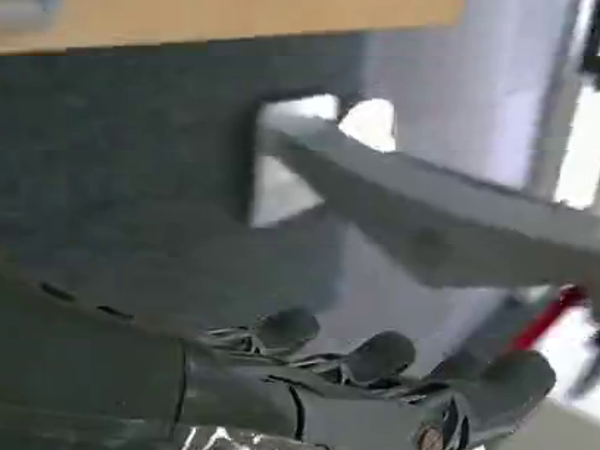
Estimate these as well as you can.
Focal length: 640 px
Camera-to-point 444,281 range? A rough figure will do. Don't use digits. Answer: five feet
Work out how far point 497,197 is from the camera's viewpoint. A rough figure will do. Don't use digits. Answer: five feet
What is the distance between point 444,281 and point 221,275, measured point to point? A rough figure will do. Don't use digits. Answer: two feet
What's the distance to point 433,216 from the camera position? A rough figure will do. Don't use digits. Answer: five feet
